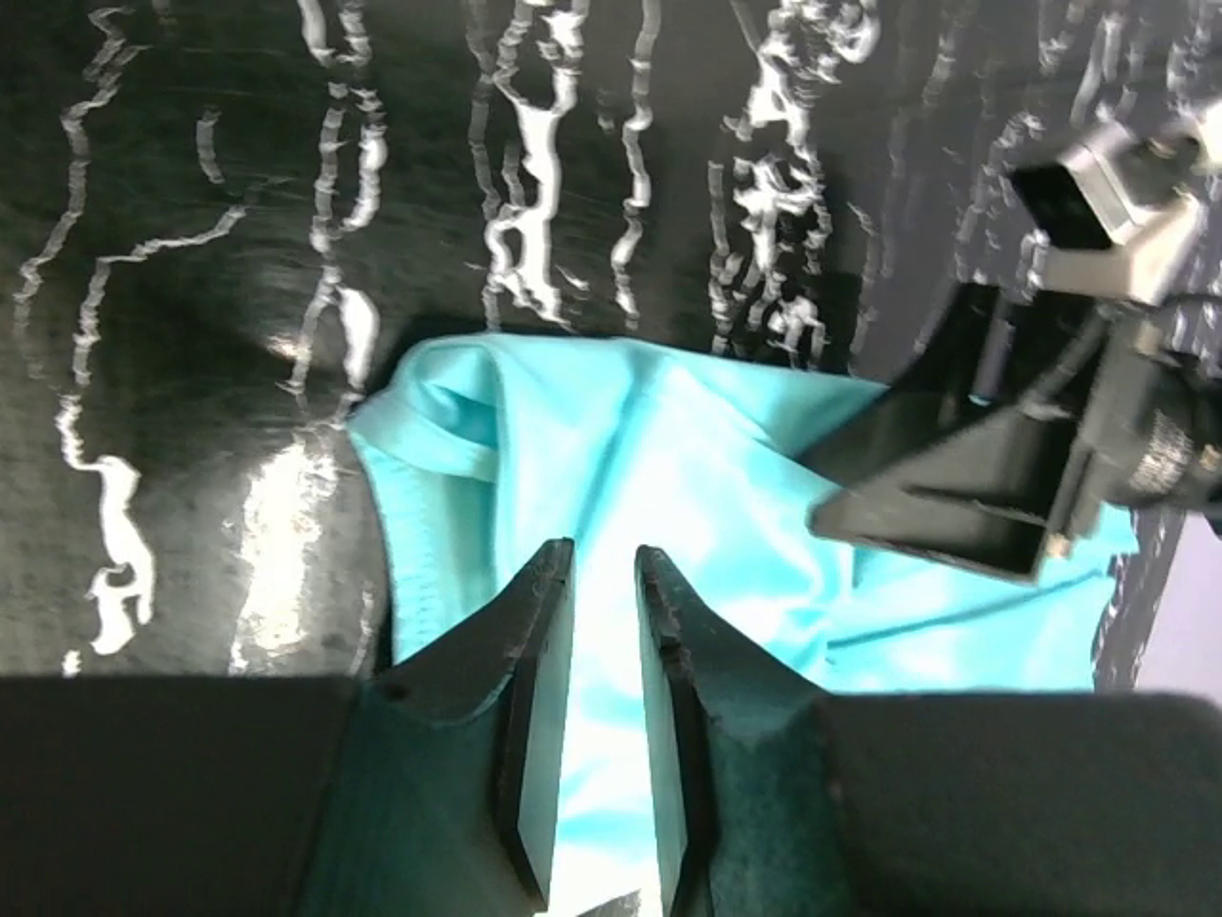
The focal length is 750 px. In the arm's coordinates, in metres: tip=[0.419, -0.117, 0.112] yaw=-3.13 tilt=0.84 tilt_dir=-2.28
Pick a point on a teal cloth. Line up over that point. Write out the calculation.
Teal cloth: at (503, 444)
Going straight down, the gripper lands at: (438, 469)
Error right in the image ≈ 0.013 m
Error up in the image ≈ 0.009 m
Image right, in the arm's axes = (cos(yaw), sin(yaw)) = (cos(-3.13), sin(-3.13)) = (-1.000, -0.012)
Image up, in the arm's axes = (-sin(yaw), cos(yaw)) = (0.012, -1.000)
Move = error right × image right + error up × image up = 0.013 × (-1.000, -0.012) + 0.009 × (0.012, -1.000) = (-0.013, -0.009) m
Target = tip + move = (0.419, -0.117) + (-0.013, -0.009) = (0.406, -0.126) m
Distance to move = √((-0.013)² + (-0.009)²) = 0.016 m
Already lined up (within 0.02 m)? 0.016 < 0.02, so yes
